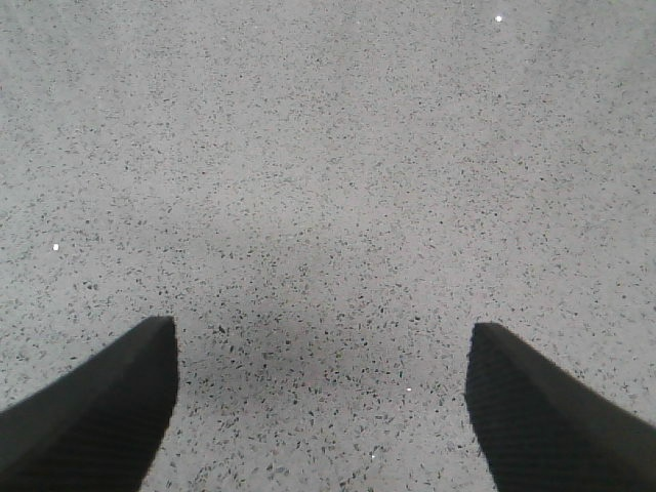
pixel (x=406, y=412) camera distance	27.9 centimetres
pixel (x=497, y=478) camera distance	10.2 centimetres
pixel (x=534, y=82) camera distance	42.9 centimetres
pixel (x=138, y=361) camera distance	9.4 centimetres
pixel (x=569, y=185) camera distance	37.2 centimetres
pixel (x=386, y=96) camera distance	41.0 centimetres
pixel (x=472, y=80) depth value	42.5 centimetres
